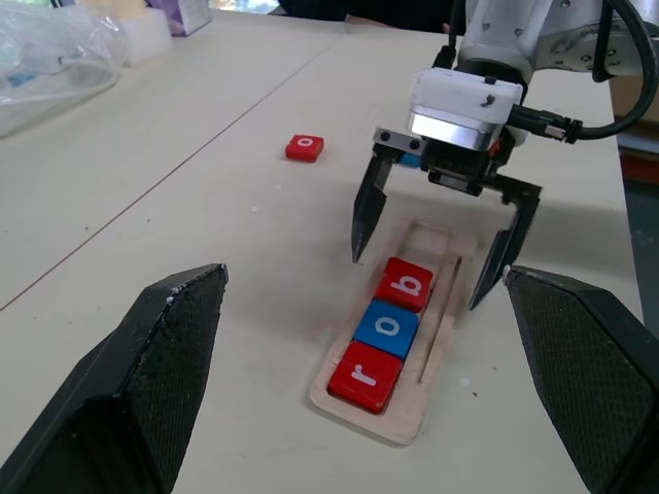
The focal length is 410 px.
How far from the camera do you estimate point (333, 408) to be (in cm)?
20.2

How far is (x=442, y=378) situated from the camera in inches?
8.58

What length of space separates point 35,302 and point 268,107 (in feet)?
0.970

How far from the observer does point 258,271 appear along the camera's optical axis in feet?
0.872

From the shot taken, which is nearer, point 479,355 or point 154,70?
point 479,355

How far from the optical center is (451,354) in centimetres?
22.8

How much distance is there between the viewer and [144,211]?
315 millimetres

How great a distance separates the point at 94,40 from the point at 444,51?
0.411 metres

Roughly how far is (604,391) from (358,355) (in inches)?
6.34

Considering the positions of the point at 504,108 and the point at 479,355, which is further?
the point at 479,355

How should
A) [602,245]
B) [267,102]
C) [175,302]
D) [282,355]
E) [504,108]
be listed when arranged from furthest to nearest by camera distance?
[267,102]
[602,245]
[282,355]
[504,108]
[175,302]

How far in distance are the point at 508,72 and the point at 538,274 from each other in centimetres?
17.5

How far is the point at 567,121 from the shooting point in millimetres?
192

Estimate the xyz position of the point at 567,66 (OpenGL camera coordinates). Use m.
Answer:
(0.141, 0.108, -0.235)

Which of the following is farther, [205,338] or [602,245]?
[602,245]

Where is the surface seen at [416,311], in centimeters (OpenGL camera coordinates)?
(5.4, -3.8, -24.7)

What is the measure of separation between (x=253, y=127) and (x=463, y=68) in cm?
23.7

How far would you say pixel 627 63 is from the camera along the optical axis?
0.714 feet

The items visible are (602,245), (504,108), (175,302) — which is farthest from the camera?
(602,245)

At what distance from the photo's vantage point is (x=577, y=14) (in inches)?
8.40

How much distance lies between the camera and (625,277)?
0.275 metres

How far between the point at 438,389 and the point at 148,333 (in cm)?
18.2

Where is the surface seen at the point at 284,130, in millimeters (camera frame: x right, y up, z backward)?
(-43, 120, -410)
